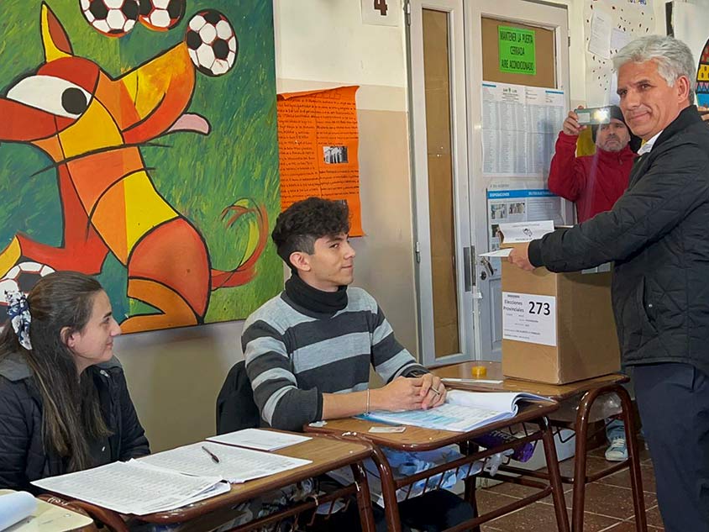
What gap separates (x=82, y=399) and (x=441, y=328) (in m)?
1.94

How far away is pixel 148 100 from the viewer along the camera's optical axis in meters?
2.72

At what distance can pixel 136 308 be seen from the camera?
271 cm

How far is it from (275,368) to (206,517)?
51cm

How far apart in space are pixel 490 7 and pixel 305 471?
2696 millimetres

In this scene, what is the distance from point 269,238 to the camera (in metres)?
3.02

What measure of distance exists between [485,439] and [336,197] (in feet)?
3.73

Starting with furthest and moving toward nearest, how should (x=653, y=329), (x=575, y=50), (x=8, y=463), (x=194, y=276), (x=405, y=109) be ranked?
1. (x=575, y=50)
2. (x=405, y=109)
3. (x=194, y=276)
4. (x=653, y=329)
5. (x=8, y=463)

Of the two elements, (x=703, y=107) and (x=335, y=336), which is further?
(x=703, y=107)

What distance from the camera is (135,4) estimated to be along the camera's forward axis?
2685 millimetres

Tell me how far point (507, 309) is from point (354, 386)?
52 cm

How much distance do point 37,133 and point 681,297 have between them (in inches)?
69.8

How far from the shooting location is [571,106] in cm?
423

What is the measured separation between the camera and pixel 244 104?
293 cm

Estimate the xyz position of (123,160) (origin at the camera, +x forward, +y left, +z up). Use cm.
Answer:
(267, 69, 32)

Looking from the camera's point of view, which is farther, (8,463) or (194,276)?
(194,276)

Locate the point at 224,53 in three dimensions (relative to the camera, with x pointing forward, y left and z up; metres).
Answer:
(2.89, 0.42, 0.69)

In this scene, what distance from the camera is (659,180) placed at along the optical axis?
219 cm

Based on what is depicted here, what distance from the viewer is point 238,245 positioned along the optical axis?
294 centimetres

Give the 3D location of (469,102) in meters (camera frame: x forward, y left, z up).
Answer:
(3.75, -0.49, 0.69)

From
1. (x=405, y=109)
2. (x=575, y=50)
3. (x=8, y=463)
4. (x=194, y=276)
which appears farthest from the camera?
(x=575, y=50)

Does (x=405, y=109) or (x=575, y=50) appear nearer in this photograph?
(x=405, y=109)

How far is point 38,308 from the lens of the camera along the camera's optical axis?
2041 millimetres
